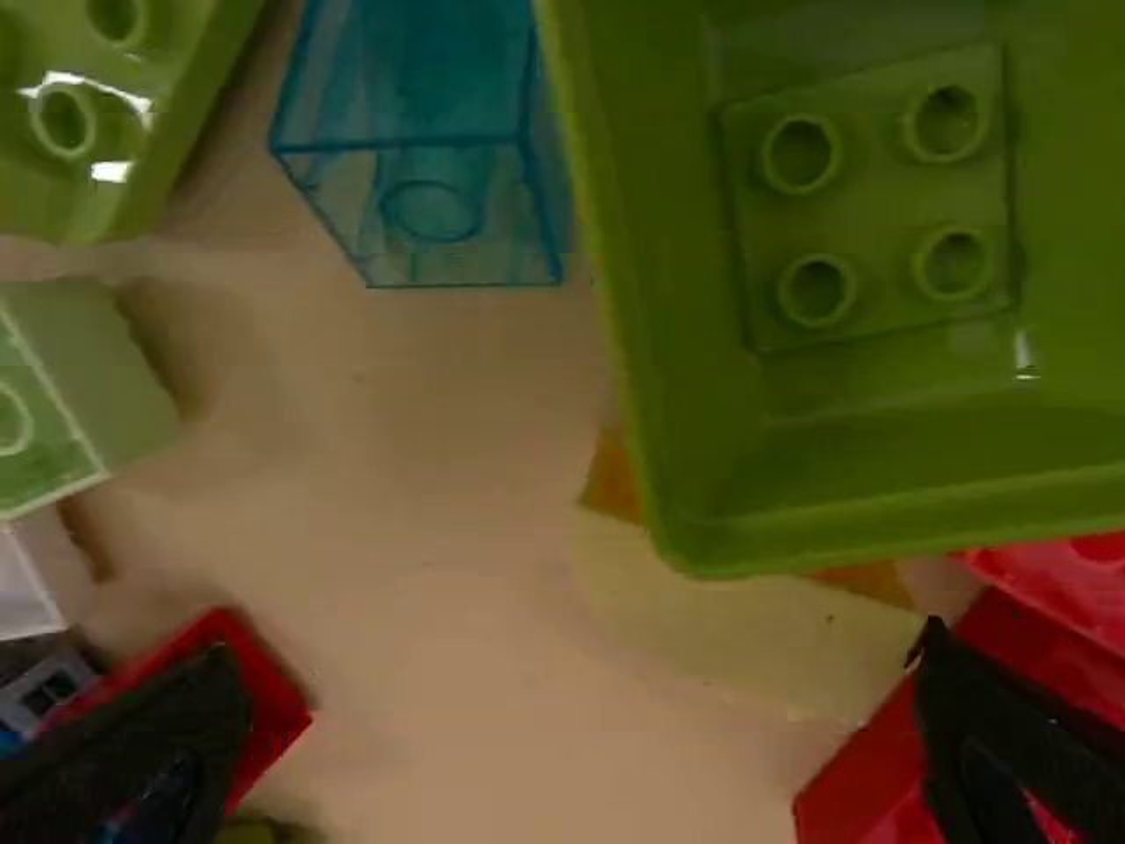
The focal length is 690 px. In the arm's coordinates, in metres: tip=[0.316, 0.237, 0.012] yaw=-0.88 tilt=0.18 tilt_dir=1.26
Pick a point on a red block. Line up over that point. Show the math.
Red block: at (865, 799)
Where the gripper would land: (598, 556)
Offset right in the image ≈ 0.049 m
Offset up in the image ≈ -0.039 m
Image right, in the arm's axes = (cos(yaw), sin(yaw)) = (cos(-0.88), sin(-0.88)) = (0.637, -0.771)
Image up, in the arm's axes = (-sin(yaw), cos(yaw)) = (0.771, 0.637)
Move = offset right × image right + offset up × image up = 0.049 × (0.637, -0.771) + (-0.039) × (0.771, 0.637) = (0.001, -0.063) m
New position = tip + move = (0.316, 0.237) + (0.001, -0.063) = (0.317, 0.174) m
Distance to move = √(0.001² + (-0.063)²) = 0.063 m
Already lined up (within 0.02 m)? 0.063 ≥ 0.02, so no
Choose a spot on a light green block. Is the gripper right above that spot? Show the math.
Light green block: at (88, 408)
Where the gripper would land: (598, 556)
Offset right in the image ≈ -0.080 m
Offset up in the image ≈ 0.032 m
Image right, in the arm's axes = (cos(yaw), sin(yaw)) = (cos(-0.88), sin(-0.88)) = (0.637, -0.771)
Image up, in the arm's axes = (-sin(yaw), cos(yaw)) = (0.771, 0.637)
Move = offset right × image right + offset up × image up = -0.080 × (0.637, -0.771) + 0.032 × (0.771, 0.637) = (-0.026, 0.082) m
New position = tip + move = (0.316, 0.237) + (-0.026, 0.082) = (0.290, 0.319) m
Distance to move = √((-0.026)² + 0.082²) = 0.086 m
Lined up (within 0.02 m)? 0.086 ≥ 0.02, so no
